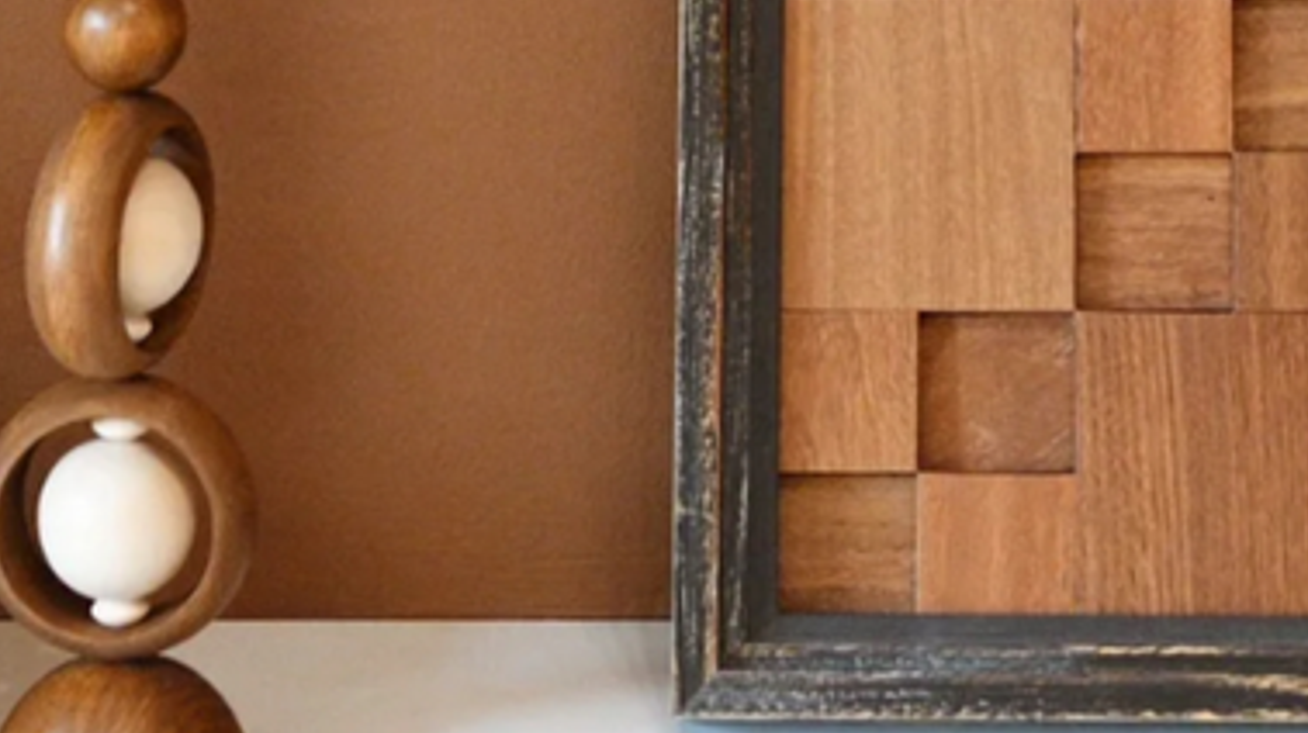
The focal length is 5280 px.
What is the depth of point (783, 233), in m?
1.62
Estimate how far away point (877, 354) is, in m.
1.62
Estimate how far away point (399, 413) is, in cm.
169.7
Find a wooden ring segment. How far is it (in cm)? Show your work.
Position in the image: (98, 233)
Endpoints: (81, 375), (133, 98)
Span in the image = sqrt((133 - 81)**2 + (375 - 98)**2) = 282 px
True span ~ 8.1 cm
Depth = focal length * true span / span in the image = 5280 * 8.1 / 282 = 151.7 cm
